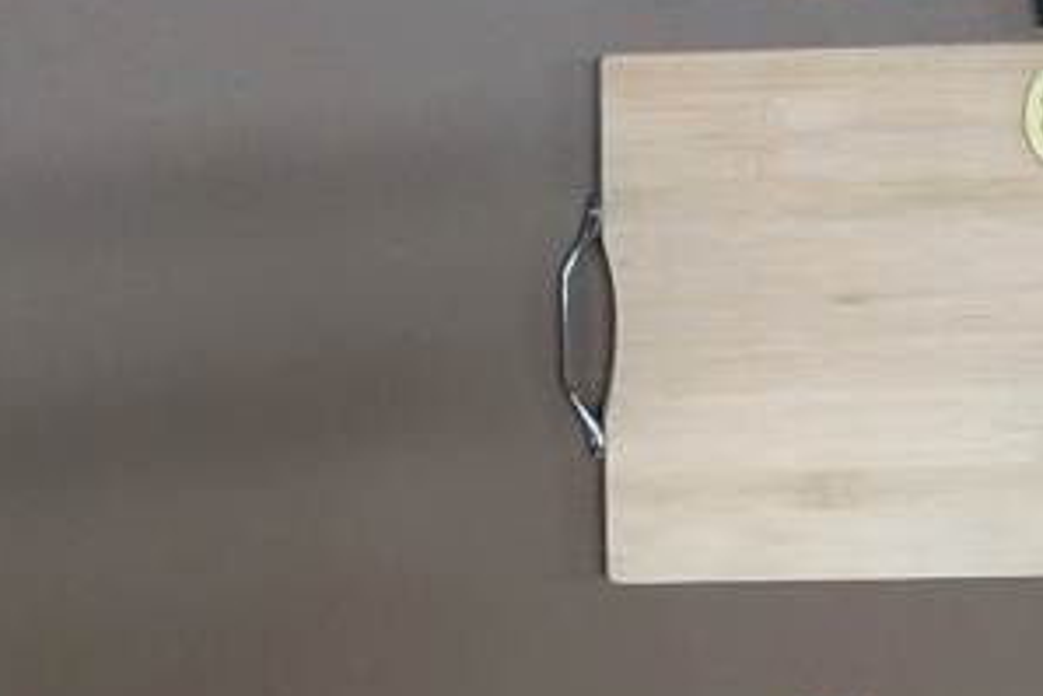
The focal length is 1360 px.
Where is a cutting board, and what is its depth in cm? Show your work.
Pixel: (887, 358)
Endpoints: (990, 47), (999, 575)
Size in the image = √((999 - 990)² + (575 - 47)²) = 528 px
True size ≈ 23.5 cm
Depth = focal length · true size / size in the image = 1360 · 23.5 / 528 = 60.5 cm
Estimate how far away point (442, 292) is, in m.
0.593
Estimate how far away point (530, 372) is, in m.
0.599
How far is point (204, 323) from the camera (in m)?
0.599
